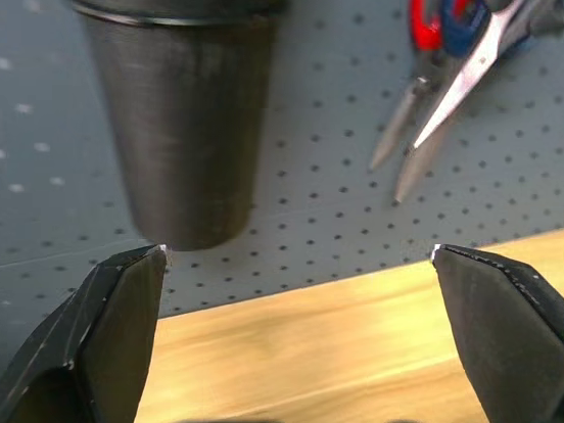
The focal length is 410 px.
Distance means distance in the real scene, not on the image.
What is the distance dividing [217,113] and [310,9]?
0.098m

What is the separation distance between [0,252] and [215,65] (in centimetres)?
22.4

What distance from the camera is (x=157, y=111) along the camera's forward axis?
162 mm

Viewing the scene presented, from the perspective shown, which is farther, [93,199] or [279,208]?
[279,208]

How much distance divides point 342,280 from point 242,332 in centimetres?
10.5

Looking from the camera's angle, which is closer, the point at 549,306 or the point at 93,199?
the point at 549,306

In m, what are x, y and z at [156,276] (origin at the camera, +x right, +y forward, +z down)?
(-0.031, 0.097, 0.016)

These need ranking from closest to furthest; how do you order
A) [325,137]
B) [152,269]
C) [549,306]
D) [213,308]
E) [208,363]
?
[549,306] → [152,269] → [325,137] → [208,363] → [213,308]

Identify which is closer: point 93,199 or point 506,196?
point 93,199

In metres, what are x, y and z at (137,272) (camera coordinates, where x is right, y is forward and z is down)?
(-0.030, 0.083, 0.013)

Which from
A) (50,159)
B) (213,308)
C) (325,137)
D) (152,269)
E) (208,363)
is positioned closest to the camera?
(152,269)

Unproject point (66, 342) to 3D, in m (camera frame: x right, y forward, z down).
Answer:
(-0.034, 0.062, 0.021)

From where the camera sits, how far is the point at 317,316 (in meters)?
0.349

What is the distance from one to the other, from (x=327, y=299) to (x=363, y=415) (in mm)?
104

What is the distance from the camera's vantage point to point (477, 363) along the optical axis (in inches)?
3.37

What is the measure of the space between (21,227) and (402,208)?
286 millimetres

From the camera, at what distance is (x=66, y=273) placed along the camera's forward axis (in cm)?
29.8

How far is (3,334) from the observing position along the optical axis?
32.2 centimetres

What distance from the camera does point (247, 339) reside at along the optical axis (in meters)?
0.335

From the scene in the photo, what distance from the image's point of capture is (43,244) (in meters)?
0.276

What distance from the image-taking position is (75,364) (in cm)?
5.9

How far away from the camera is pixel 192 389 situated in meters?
0.304

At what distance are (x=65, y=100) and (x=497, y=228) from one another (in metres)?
0.376
